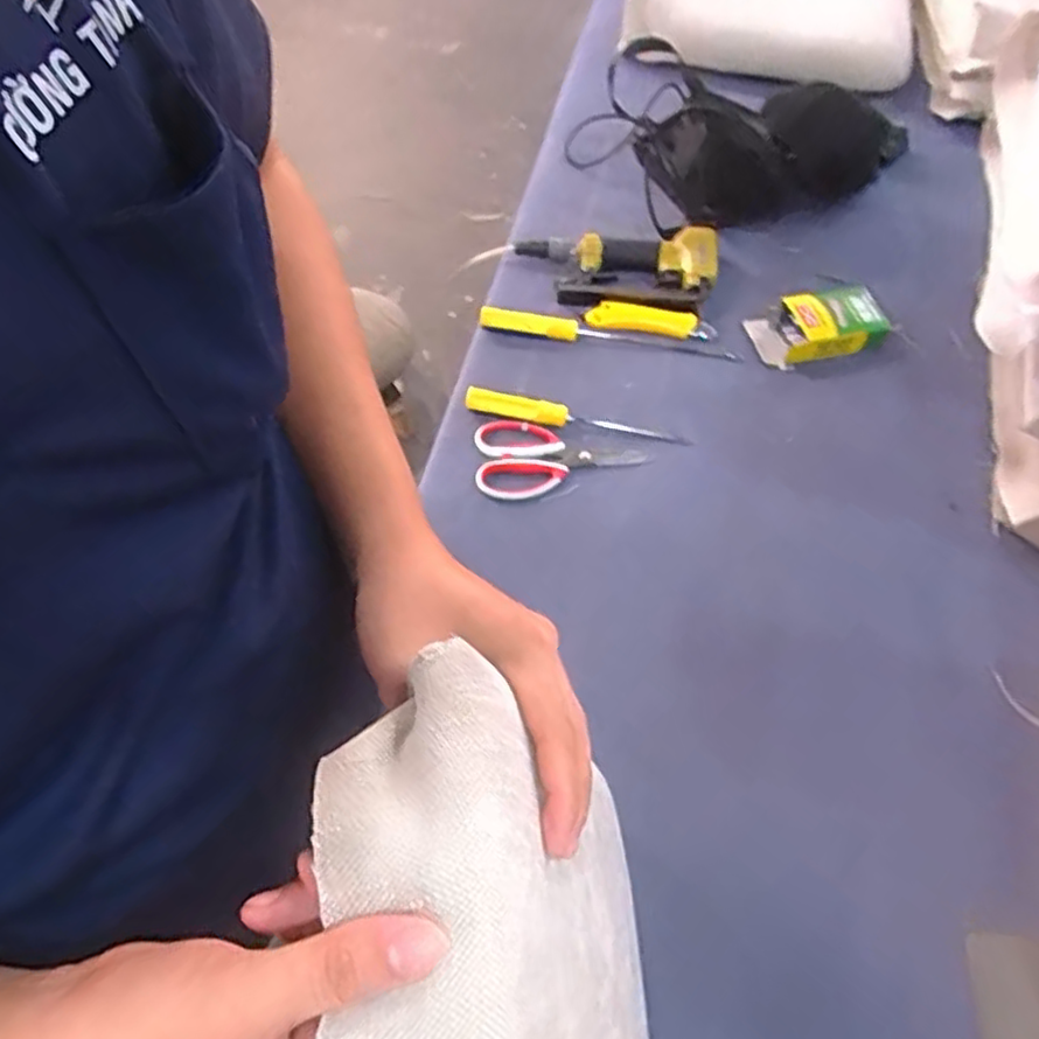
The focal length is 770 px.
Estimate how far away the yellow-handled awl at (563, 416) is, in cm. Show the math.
Edges: (464, 399), (688, 443)
True size across the line of sight ≈ 25.2 cm
Apparent size = √((688 - 464)² + (443 - 399)²) = 228 px
Depth = focal length · true size / apparent size = 770 · 25.2 / 228 = 85.1 cm
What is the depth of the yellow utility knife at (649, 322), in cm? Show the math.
Edges: (583, 314), (713, 329)
True size across the line of sight ≈ 15.9 cm
Apparent size = √((713 - 583)² + (329 - 314)²) = 131 px
Depth = focal length · true size / apparent size = 770 · 15.9 / 131 = 93.5 cm
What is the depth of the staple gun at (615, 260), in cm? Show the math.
Edges: (514, 253), (718, 253)
True size across the line of sight ≈ 25.5 cm
Apparent size = 718 - 514 = 204 px
Depth = focal length · true size / apparent size = 770 · 25.5 / 204 = 96.2 cm
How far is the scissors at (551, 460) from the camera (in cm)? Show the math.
Edges: (483, 458), (648, 458)
True size across the line of sight ≈ 17.8 cm
Apparent size = 648 - 483 = 165 px
Depth = focal length · true size / apparent size = 770 · 17.8 / 165 = 83.1 cm
